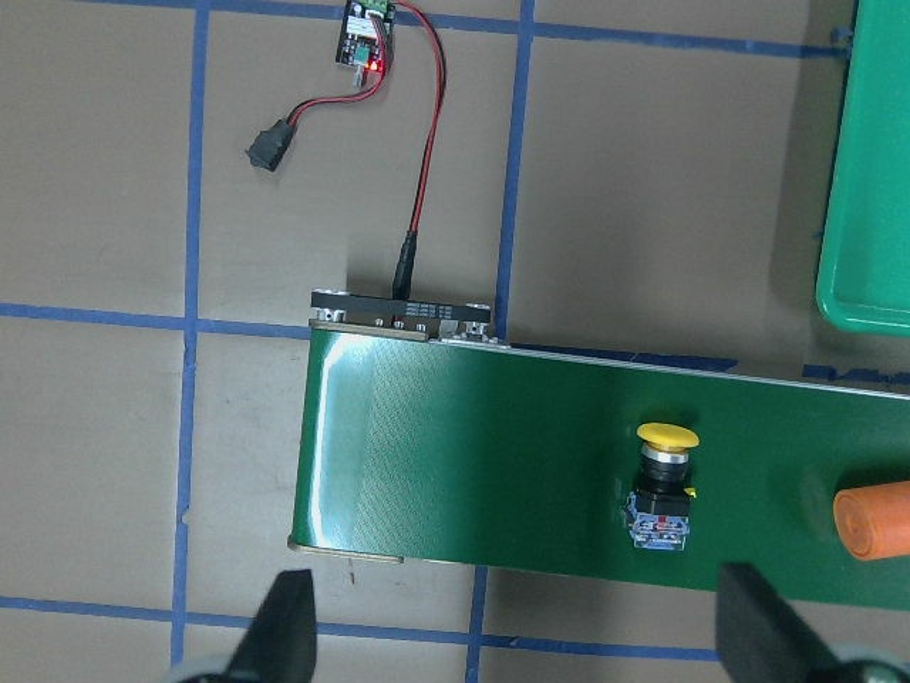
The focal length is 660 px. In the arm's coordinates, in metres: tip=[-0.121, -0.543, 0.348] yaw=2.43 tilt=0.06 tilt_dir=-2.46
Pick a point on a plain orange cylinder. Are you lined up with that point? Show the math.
Plain orange cylinder: pixel (870, 512)
Where the gripper would land: (477, 405)
Gap right in the image ≈ 0.250 m
Gap up in the image ≈ -0.071 m
Image right, in the arm's axes = (cos(yaw), sin(yaw)) = (cos(2.43), sin(2.43)) = (-0.757, 0.653)
Image up, in the arm's axes = (-sin(yaw), cos(yaw)) = (-0.653, -0.757)
Move = gap right · image right + gap up · image up = 0.250 · (-0.757, 0.653) + (-0.071) · (-0.653, -0.757) = (-0.143, 0.217) m
Goal = tip + move = (-0.121, -0.543) + (-0.143, 0.217) = (-0.264, -0.326) m
Distance to move = √((-0.143)² + 0.217²) = 0.260 m
Lined up (within 0.02 m)? 0.260 ≥ 0.02, so no
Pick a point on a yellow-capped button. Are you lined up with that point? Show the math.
Yellow-capped button: pixel (664, 437)
Where the gripper would land: (477, 405)
Gap right in the image ≈ 0.121 m
Gap up in the image ≈ -0.021 m
Image right, in the arm's axes = (cos(yaw), sin(yaw)) = (cos(2.43), sin(2.43)) = (-0.757, 0.653)
Image up, in the arm's axes = (-sin(yaw), cos(yaw)) = (-0.653, -0.757)
Move = gap right · image right + gap up · image up = 0.121 · (-0.757, 0.653) + (-0.021) · (-0.653, -0.757) = (-0.078, 0.095) m
Goal = tip + move = (-0.121, -0.543) + (-0.078, 0.095) = (-0.199, -0.448) m
Distance to move = √((-0.078)² + 0.095²) = 0.123 m
Lined up (within 0.02 m)? 0.123 ≥ 0.02, so no
